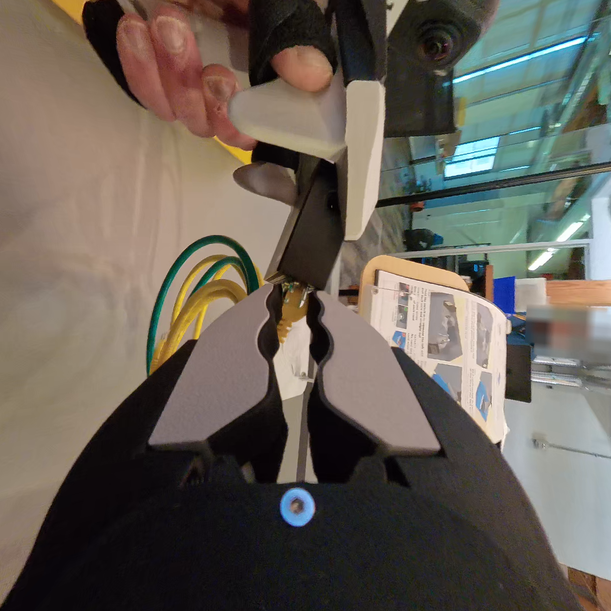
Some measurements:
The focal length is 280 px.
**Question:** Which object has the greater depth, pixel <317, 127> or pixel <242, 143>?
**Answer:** Pixel <242, 143>.

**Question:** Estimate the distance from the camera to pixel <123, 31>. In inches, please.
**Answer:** 4.8 inches.

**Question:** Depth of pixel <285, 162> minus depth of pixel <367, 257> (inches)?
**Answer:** -144.5 inches.

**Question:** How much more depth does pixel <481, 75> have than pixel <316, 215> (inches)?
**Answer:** 198.3 inches.

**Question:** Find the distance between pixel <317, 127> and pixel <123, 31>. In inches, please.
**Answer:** 3.8 inches.

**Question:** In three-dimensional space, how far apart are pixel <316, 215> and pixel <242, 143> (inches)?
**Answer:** 3.2 inches.

